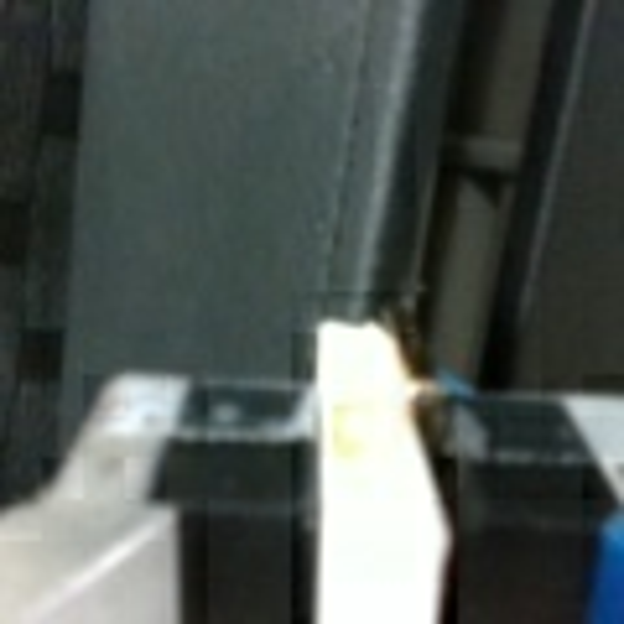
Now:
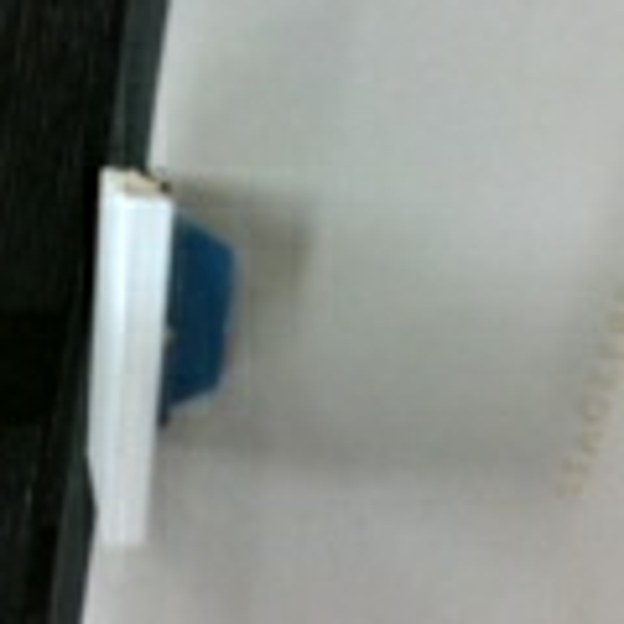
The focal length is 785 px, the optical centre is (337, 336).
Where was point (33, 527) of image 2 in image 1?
out of view
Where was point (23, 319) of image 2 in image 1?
out of view
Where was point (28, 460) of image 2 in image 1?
out of view
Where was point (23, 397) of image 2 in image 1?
out of view
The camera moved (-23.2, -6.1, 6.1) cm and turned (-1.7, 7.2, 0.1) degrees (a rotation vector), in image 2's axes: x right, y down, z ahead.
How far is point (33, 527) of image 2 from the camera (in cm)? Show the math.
In image 1: out of view, so can't triangulate
Depth ≈ 19.7 cm
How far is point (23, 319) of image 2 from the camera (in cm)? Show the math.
In image 1: out of view, so can't triangulate
Depth ≈ 17.6 cm
